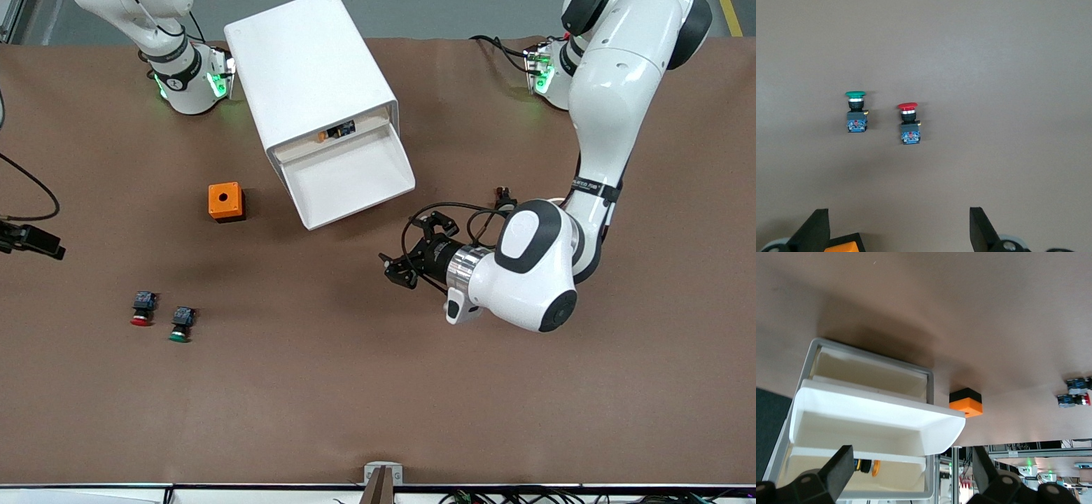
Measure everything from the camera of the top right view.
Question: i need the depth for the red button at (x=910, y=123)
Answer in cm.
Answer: ~45.7cm

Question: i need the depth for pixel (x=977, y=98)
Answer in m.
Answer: ~0.477m

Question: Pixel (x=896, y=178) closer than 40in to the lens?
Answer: yes

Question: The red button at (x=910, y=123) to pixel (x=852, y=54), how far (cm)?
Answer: ~17.6cm

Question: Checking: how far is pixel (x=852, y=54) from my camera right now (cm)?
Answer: ~45.9cm

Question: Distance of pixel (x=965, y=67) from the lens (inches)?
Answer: ~18.4in

